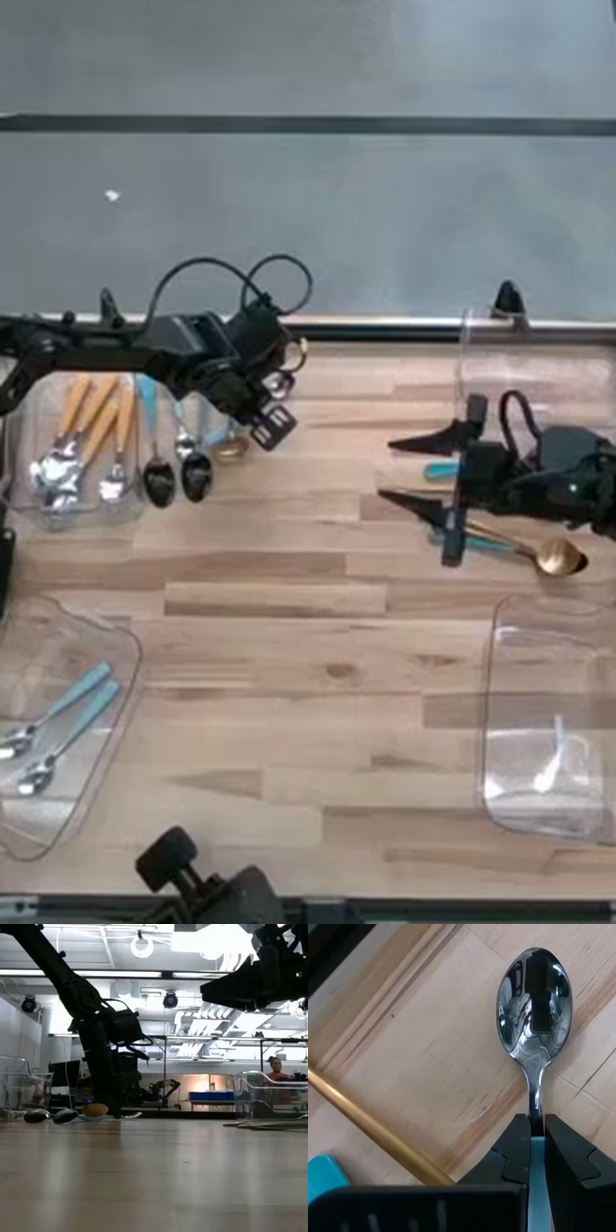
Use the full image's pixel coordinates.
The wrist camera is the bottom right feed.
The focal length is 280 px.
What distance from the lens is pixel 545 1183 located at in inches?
3.77

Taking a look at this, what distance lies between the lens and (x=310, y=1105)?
12.4 centimetres

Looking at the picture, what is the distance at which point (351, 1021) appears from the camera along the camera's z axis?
0.401ft

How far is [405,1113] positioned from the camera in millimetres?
117

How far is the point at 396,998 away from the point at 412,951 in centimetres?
2.0

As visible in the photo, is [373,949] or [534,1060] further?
[373,949]

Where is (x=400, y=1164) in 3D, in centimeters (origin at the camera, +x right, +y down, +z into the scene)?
(-2.4, 3.5, 11.7)

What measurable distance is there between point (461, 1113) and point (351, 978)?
7.2 centimetres

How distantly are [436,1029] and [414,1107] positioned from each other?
3.3 centimetres

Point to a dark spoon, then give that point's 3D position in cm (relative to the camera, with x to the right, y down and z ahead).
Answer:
(533, 1002), at (2.6, -2.7, 9.8)

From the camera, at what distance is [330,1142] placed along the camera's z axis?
122 millimetres

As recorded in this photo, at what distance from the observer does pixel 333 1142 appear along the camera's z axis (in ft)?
0.400

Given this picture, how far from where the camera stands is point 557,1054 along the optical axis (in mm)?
99

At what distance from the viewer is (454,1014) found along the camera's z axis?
11.4cm

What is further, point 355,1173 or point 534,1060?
point 355,1173

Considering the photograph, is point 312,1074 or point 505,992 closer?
point 505,992

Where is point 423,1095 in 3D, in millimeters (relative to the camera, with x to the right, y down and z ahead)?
(-15, 7, 116)
